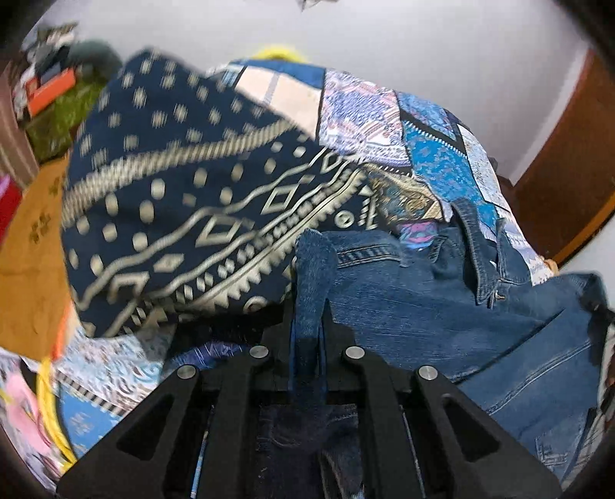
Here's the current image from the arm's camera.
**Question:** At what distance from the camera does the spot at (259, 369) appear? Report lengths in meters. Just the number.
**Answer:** 0.067

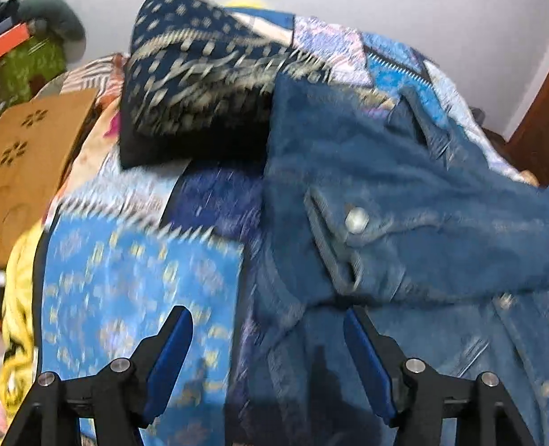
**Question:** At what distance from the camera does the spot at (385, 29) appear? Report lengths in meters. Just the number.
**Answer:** 1.116

